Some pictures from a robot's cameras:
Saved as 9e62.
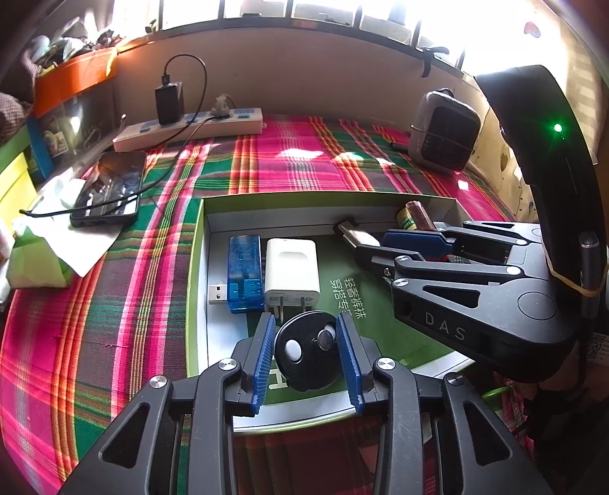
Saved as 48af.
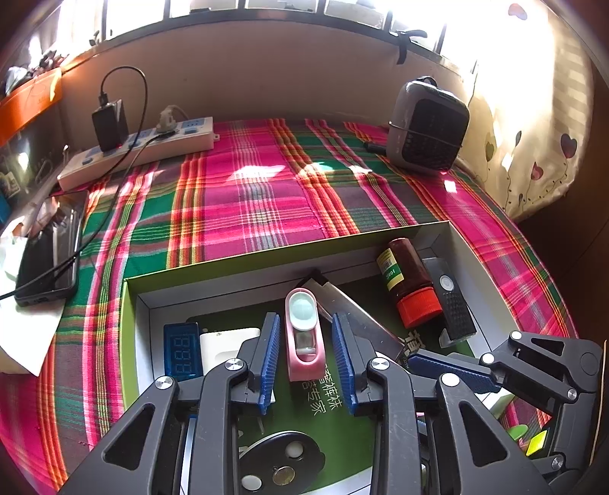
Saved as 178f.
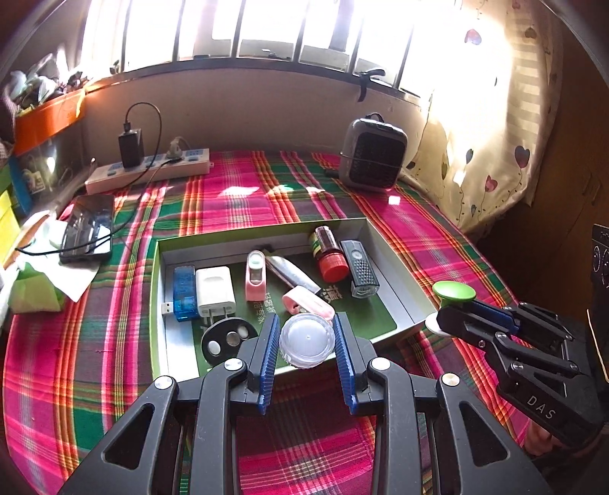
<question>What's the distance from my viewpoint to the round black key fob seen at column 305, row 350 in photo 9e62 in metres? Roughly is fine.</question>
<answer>0.11 m</answer>
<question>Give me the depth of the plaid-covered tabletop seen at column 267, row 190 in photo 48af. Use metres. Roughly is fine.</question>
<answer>0.22 m</answer>
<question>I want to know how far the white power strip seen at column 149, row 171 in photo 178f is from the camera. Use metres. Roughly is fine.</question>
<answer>0.32 m</answer>
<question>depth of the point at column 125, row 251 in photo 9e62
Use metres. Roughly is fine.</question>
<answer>0.15 m</answer>
